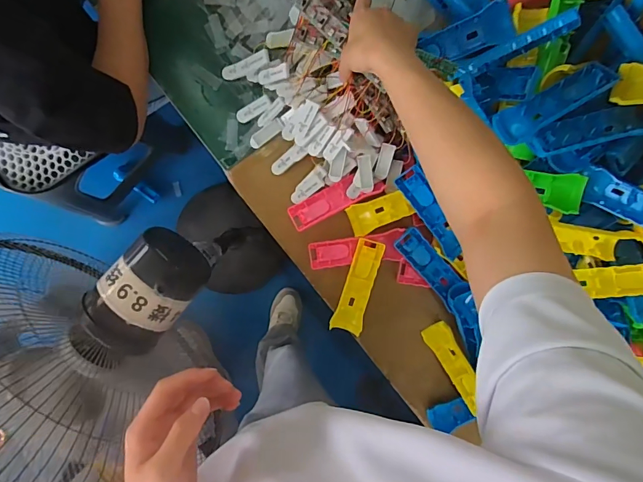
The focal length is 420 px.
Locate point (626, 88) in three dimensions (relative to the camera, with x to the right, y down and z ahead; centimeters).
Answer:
(40.0, -20.0, 54.6)

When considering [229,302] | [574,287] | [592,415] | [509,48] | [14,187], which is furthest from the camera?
[229,302]

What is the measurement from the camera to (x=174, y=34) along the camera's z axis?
25.94 inches

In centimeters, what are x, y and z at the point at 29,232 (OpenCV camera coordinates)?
(-97.7, -3.0, 139.1)

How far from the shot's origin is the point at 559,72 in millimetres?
547

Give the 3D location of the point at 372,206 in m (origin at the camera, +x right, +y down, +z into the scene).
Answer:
(0.081, -0.054, 0.660)

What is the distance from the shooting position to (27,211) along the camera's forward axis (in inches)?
54.86

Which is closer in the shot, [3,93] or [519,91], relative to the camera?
[3,93]

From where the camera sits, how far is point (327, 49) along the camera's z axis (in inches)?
22.73

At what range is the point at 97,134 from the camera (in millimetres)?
561

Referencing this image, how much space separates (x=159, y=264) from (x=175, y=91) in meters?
0.315

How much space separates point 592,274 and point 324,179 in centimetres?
41.6

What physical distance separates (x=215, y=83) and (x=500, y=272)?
1.765 feet

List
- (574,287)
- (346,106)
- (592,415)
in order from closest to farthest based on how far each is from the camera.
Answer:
(592,415), (574,287), (346,106)

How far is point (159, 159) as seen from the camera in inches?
53.07

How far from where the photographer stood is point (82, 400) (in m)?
0.484

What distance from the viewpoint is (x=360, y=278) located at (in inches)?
26.32

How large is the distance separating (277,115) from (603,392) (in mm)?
554

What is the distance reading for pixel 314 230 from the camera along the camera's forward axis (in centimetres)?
68.8

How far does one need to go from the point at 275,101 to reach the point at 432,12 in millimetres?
269

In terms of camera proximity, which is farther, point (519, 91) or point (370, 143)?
point (370, 143)

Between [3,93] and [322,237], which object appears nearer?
[3,93]
